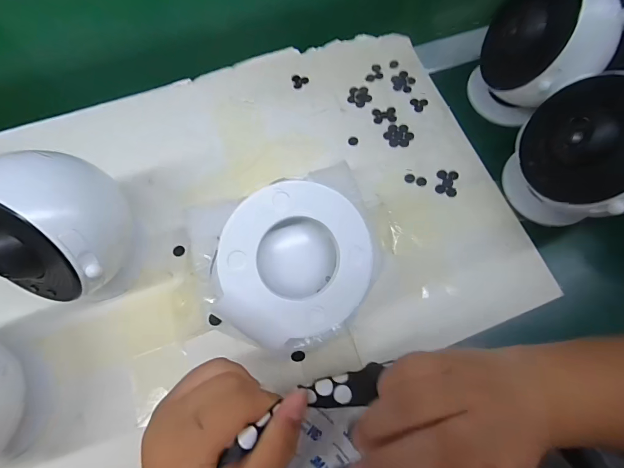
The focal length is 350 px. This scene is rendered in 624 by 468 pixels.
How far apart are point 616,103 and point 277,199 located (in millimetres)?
240

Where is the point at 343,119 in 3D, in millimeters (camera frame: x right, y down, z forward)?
(34, -122, 365)

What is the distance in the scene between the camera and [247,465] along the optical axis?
179mm

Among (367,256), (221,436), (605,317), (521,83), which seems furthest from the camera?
(605,317)

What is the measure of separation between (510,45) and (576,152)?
0.119 m

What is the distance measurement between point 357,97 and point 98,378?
35.4 cm

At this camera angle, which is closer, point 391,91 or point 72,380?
point 72,380

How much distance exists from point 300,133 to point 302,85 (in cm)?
6.1

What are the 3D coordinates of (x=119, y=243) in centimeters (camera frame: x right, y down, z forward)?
(-14.9, 0.6, 28.3)

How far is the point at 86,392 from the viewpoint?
0.983ft

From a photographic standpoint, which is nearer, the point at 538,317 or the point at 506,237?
the point at 506,237

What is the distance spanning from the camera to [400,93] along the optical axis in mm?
371

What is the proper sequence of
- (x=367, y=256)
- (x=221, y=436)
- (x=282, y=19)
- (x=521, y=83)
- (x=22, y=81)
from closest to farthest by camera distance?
(x=221, y=436) → (x=367, y=256) → (x=521, y=83) → (x=22, y=81) → (x=282, y=19)

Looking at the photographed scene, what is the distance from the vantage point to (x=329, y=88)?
1.235ft

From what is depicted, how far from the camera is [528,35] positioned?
0.282 m

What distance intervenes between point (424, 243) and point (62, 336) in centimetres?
31.1

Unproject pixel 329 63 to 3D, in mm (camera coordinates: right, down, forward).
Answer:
(20, -191, 385)

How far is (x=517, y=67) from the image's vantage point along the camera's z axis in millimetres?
293

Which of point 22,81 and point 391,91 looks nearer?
point 391,91

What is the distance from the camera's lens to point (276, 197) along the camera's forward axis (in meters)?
0.195

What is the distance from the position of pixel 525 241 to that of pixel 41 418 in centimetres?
42.2

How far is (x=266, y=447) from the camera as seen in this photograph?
0.181 metres

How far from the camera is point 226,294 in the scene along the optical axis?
7.56 inches
